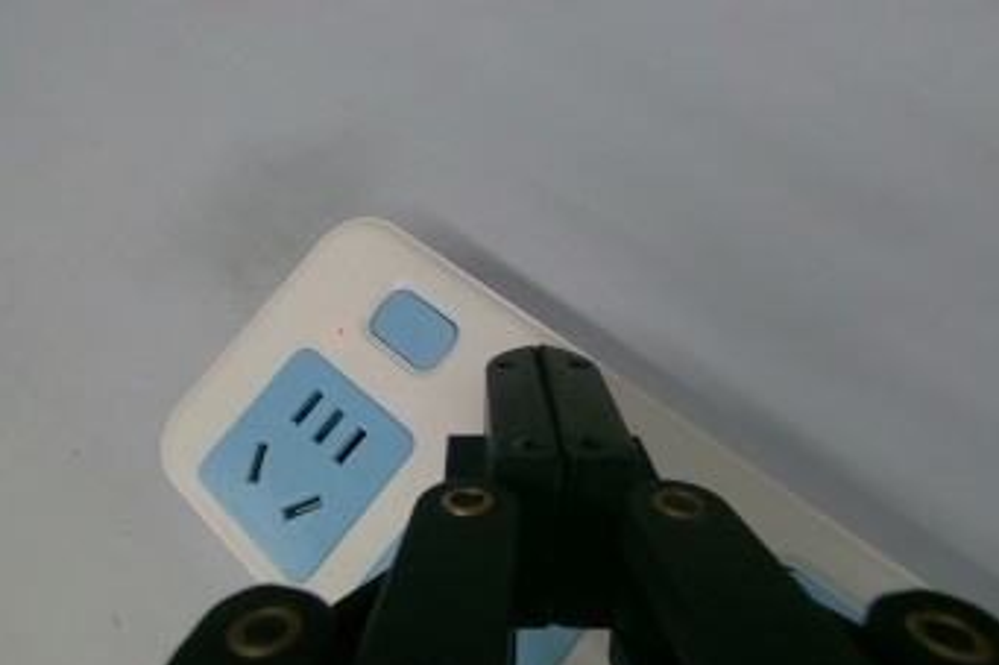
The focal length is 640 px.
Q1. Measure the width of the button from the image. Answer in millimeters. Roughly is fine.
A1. around 10 millimeters

